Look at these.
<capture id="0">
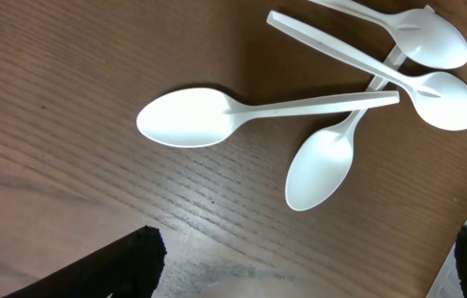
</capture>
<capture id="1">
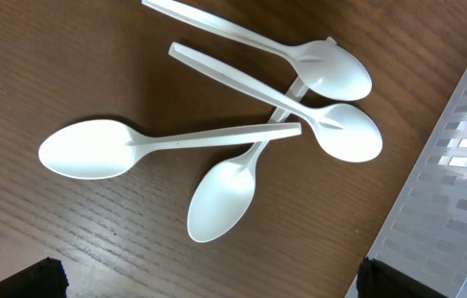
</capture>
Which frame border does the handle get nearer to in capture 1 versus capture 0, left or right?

Left

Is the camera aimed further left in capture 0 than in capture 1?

Yes

